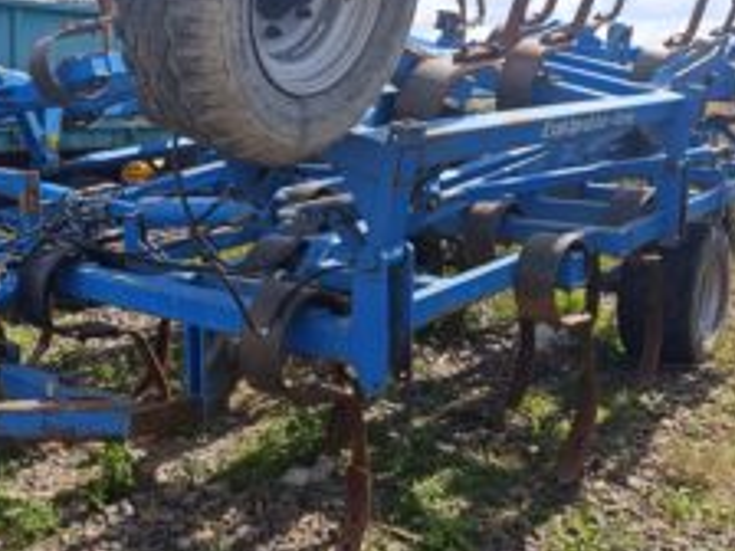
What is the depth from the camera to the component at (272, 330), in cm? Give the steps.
Edges: (291, 281), (258, 389)
True size parallel to the image plane: about 31.3 cm
Size in pixels = sqrt((291 - 258)^2 + (389 - 281)^2) = 113 px
Focal length: about 870 px
Distance from the camera = focal length * true size / size in pixels = 870 * 31.3 / 113 = 241.0 cm
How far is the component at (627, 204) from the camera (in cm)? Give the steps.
Edges: (608, 204), (652, 204)
True size parallel to the image plane: about 23.0 cm
Size in pixels = 652 - 608 = 44 px
Distance from the camera = focal length * true size / size in pixels = 870 * 23.0 / 44 = 454.8 cm
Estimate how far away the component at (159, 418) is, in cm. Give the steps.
Edges: (130, 422), (195, 416)
True size parallel to the image plane: about 18.5 cm
Size in pixels = sqrt((195 - 130)^2 + (422 - 416)^2) = 65 px
Distance from the camera = focal length * true size / size in pixels = 870 * 18.5 / 65 = 247.6 cm
